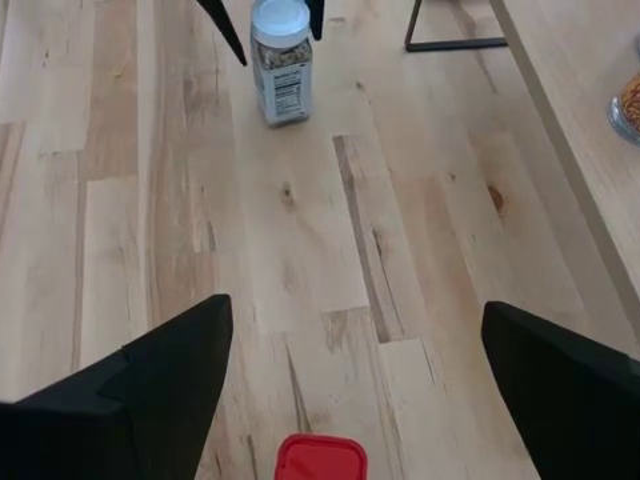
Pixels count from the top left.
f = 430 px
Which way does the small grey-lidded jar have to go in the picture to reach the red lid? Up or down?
down
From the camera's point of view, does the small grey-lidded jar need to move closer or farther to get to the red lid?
closer
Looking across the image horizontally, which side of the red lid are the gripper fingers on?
right
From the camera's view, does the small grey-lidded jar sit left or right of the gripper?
left
